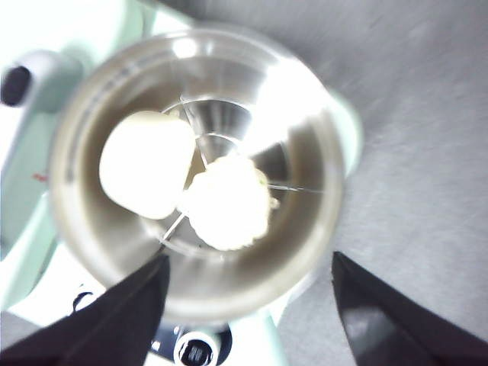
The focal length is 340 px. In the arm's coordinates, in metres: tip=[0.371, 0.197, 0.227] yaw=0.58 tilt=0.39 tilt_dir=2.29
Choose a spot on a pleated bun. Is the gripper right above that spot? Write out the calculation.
Pleated bun: pixel (226, 200)
Spot straight below the gripper: (258, 234)
Gap right in the picture ≈ -0.018 m
Gap up in the picture ≈ 0.019 m
Picture right, in the arm's axes = (cos(yaw), sin(yaw)) = (cos(0.58), sin(0.58)) = (0.836, 0.548)
Picture up, in the arm's axes = (-sin(yaw), cos(yaw)) = (-0.548, 0.836)
Move = gap right × picture right + gap up × picture up = -0.018 × (0.836, 0.548) + 0.019 × (-0.548, 0.836) = (-0.025, 0.006) m
Goal = tip + move = (0.371, 0.197) + (-0.025, 0.006) = (0.346, 0.203) m
Length of the move = √((-0.025)² + 0.006²) = 0.026 m
Lined up (within 0.02 m)? 0.026 ≥ 0.02, so no
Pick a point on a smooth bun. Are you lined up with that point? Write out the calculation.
Smooth bun: pixel (146, 163)
Spot straight below the gripper: (258, 234)
Gap right in the picture ≈ -0.061 m
Gap up in the picture ≈ 0.040 m
Picture right, in the arm's axes = (cos(yaw), sin(yaw)) = (cos(0.58), sin(0.58)) = (0.836, 0.548)
Picture up, in the arm's axes = (-sin(yaw), cos(yaw)) = (-0.548, 0.836)
Move = gap right × picture right + gap up × picture up = -0.061 × (0.836, 0.548) + 0.040 × (-0.548, 0.836) = (-0.073, 0.000) m
Goal = tip + move = (0.371, 0.197) + (-0.073, 0.000) = (0.298, 0.197) m
Length of the move = √((-0.073)² + 0.000²) = 0.073 m
Lined up (within 0.02 m)? 0.073 ≥ 0.02, so no
